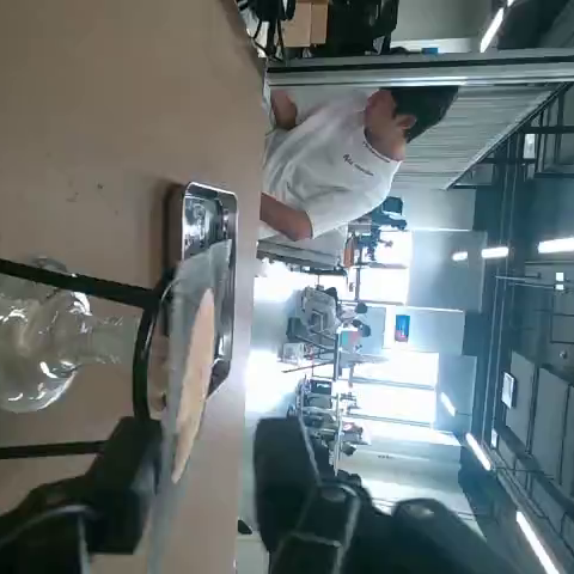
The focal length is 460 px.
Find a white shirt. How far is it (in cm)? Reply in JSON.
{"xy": [324, 170], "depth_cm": 145.2}
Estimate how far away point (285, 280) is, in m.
5.655
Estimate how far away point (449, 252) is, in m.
5.664
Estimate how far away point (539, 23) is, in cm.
505.5
